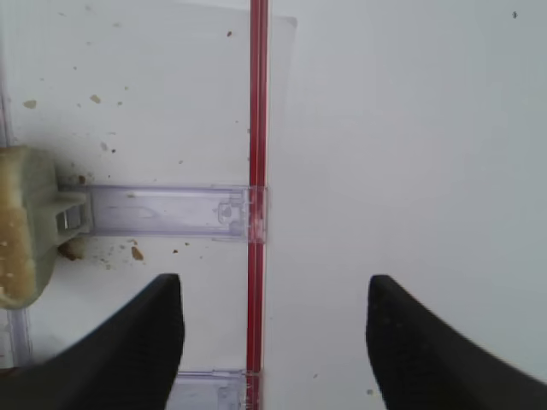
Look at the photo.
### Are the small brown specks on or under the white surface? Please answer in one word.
On

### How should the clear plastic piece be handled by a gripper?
Gently, to avoid cracking it

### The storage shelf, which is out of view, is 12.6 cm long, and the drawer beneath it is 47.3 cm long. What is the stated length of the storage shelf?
12.6 cm

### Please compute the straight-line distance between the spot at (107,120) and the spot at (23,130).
My estimate is 53 mm.

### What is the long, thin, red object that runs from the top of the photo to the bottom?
A red strip

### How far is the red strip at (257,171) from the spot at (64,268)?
About 147 mm apart.

